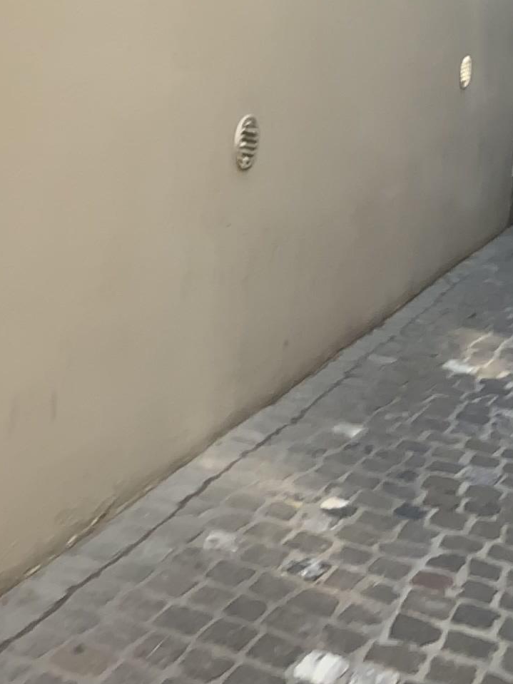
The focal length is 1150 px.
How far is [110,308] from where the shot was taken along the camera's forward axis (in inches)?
104

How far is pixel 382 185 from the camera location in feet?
14.7

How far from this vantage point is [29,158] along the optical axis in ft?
7.35

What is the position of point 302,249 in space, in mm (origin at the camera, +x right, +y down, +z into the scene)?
(150, -302, 3746)

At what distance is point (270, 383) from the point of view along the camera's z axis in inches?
144

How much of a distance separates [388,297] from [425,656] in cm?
258

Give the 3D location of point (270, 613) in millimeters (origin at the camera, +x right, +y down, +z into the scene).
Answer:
(31, 553, 2425)

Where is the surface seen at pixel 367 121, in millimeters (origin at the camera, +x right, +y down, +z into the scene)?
(405, -812, 4156)

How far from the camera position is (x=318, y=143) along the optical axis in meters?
3.71

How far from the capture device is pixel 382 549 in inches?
107

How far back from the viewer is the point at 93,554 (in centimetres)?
261

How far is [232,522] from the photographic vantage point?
2800mm

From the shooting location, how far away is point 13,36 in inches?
83.5

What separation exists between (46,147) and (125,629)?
96 cm
